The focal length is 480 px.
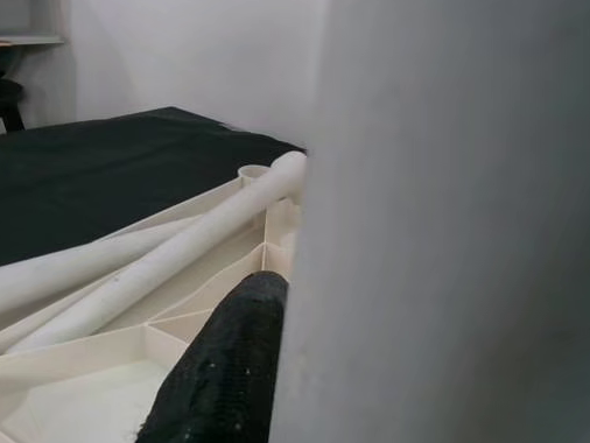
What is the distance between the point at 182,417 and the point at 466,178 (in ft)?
0.153

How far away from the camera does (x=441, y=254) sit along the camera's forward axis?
0.164 feet

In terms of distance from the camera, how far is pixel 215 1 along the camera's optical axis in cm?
85.4

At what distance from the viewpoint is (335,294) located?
6.0 centimetres

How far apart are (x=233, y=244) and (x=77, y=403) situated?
0.679ft

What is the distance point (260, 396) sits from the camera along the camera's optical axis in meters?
0.068

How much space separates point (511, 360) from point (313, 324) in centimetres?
2.5

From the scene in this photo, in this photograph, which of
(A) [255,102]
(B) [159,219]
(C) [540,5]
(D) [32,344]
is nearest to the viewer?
(C) [540,5]

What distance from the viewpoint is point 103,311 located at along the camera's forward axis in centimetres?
35.3

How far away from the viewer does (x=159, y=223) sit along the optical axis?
44.4cm

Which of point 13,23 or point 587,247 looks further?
point 13,23

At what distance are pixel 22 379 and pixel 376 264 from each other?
12.65 inches

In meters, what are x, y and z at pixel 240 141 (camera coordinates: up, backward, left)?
(0.130, -0.795, 0.087)

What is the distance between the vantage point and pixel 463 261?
49 millimetres

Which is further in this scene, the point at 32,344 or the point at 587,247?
the point at 32,344

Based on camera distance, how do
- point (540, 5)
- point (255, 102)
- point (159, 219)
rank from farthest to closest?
point (255, 102)
point (159, 219)
point (540, 5)

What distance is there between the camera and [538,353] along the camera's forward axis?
49mm

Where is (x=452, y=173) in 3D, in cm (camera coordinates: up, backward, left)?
(0.5, -4.9, -1.7)

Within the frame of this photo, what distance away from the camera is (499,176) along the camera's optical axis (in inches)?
1.82

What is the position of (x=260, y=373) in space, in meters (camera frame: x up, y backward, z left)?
(-0.023, -0.070, 0.005)

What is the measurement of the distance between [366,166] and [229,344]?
0.035 metres

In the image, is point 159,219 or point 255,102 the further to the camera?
point 255,102

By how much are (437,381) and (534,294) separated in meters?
0.015
